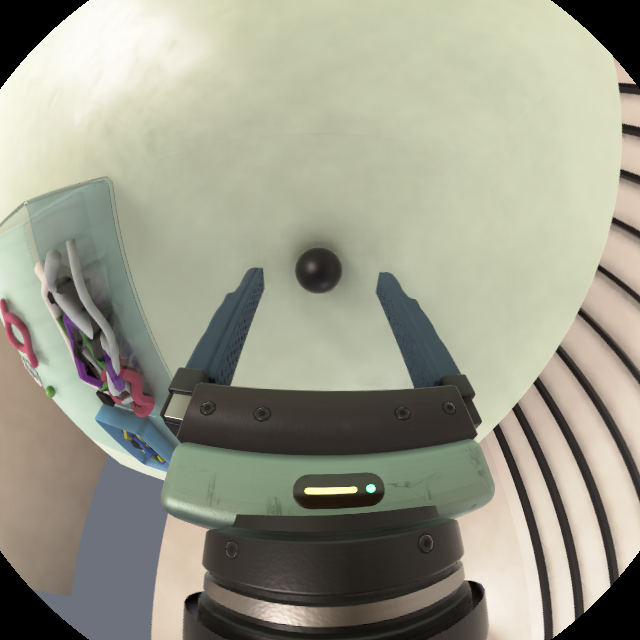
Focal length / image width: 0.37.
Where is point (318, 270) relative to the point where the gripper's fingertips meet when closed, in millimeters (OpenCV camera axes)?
(-2, -5, -8)

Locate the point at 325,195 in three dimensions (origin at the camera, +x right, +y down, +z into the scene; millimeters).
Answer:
(4, -90, 156)

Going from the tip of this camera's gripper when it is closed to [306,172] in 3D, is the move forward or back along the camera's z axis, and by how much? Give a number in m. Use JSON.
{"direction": "back", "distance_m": 0.020}

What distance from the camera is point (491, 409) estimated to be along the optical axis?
1.123 ft

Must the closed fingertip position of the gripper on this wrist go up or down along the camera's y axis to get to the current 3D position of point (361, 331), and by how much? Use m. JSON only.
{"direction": "down", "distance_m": 0.040}

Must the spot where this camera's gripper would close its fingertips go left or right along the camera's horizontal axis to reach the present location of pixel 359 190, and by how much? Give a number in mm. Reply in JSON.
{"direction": "right", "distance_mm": 28}

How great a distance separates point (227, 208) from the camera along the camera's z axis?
0.522ft

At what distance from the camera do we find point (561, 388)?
0.50 metres

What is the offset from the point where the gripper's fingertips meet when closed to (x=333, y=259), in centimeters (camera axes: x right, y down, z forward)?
(0.9, -1.3, -0.5)

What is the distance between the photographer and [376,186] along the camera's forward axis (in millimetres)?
152

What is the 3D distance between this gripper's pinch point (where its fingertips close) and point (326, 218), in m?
0.05

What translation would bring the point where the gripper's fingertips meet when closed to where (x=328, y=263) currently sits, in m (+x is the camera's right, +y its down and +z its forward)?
(0.005, -0.010, -0.008)

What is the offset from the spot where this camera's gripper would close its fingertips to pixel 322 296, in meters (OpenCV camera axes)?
(0.001, 0.008, 0.040)

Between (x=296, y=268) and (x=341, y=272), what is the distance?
32mm

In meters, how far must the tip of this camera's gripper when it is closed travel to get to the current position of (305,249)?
0.03

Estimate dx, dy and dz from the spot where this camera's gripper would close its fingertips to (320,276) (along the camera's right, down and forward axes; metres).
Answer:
(0.000, -0.001, -0.007)

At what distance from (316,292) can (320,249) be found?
0.03 m

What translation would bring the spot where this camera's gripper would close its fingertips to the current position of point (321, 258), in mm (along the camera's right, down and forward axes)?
(0, -13, -8)

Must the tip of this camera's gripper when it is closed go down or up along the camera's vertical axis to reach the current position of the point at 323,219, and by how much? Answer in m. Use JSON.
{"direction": "up", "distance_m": 0.047}
